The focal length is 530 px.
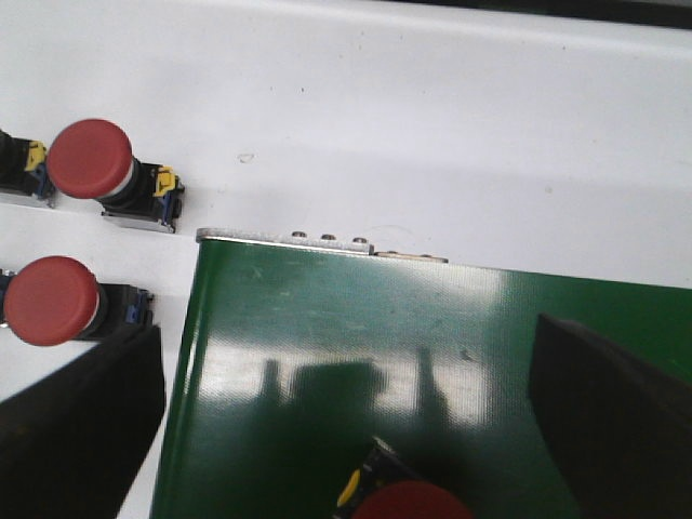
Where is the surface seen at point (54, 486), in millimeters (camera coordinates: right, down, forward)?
(-37, 31, 67)

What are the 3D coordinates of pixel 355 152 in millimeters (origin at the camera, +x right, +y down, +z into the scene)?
(5, -50, 322)

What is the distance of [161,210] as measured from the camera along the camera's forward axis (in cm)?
28.7

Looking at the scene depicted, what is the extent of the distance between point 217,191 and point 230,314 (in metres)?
0.110

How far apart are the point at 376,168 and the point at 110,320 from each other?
0.167 meters

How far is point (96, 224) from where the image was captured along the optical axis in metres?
0.309

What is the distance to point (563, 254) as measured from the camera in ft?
0.999

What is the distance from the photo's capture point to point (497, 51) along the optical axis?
34.0 cm

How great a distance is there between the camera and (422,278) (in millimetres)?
231

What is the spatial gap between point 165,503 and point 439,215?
19.9cm

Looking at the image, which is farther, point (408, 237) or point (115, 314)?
point (408, 237)

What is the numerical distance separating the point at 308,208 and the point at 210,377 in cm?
12.4

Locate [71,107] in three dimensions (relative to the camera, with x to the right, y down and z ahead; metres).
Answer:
(-0.170, -0.079, 0.330)

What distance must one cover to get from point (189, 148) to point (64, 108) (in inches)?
3.27

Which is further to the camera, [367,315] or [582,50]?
[582,50]

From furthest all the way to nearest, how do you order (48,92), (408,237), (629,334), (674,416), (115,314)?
1. (48,92)
2. (408,237)
3. (115,314)
4. (629,334)
5. (674,416)

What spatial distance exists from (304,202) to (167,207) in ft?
0.252

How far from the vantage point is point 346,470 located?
21.2 cm

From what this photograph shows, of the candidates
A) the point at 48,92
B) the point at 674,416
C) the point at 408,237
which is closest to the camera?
the point at 674,416

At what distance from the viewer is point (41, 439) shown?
64 millimetres

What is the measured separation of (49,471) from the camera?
0.066 meters

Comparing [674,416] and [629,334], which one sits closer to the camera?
[674,416]

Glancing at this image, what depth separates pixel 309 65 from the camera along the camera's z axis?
338 mm
